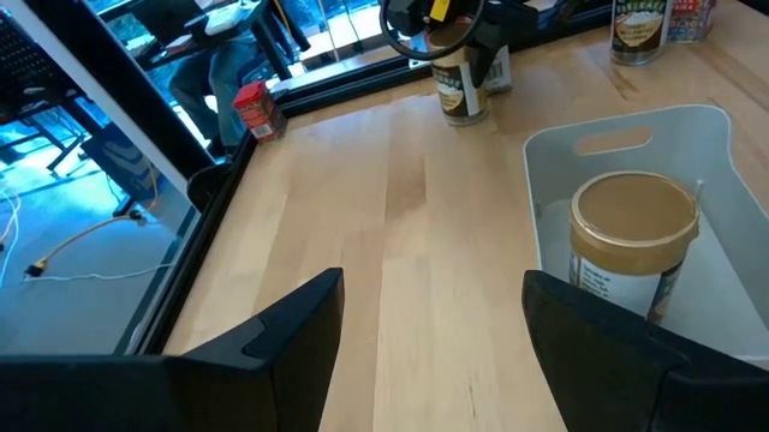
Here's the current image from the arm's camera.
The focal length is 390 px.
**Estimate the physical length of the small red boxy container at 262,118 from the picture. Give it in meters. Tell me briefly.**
I'd guess 0.096 m.

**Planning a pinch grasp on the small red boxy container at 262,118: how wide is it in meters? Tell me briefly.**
Around 0.054 m, I'd say.

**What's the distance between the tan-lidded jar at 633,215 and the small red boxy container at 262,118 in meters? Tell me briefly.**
0.551 m

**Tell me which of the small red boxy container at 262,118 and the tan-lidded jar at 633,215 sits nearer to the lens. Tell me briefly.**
The tan-lidded jar is in front.

